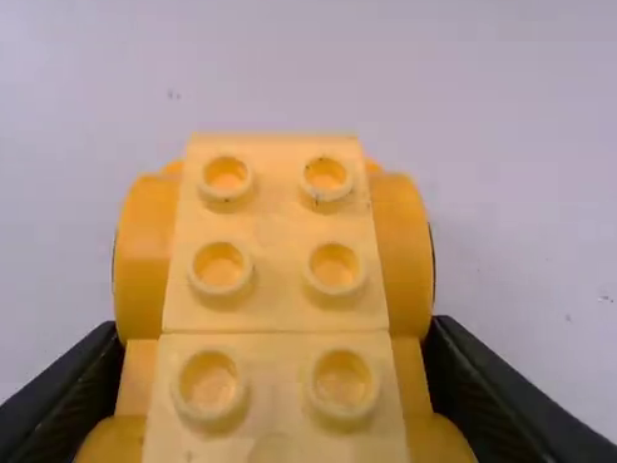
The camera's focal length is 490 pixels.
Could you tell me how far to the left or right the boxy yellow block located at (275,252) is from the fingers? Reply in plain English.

In the left-right direction, the boxy yellow block located at (275,252) is displaced from the claw by 0.001 metres to the left.

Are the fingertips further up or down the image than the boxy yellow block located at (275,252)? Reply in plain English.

The fingertips are further down in the image.

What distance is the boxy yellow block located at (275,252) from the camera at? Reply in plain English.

The image puts the boxy yellow block located at (275,252) at a depth of 0.070 metres.

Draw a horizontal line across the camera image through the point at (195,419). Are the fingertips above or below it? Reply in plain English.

The fingertips appear above the point at (195,419) in the camera image.

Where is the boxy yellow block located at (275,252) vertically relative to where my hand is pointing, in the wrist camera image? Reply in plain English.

Measured in the wrist cam image, the boxy yellow block located at (275,252)'s vertical distance from the end effector's aim line is 0.031 metres up.

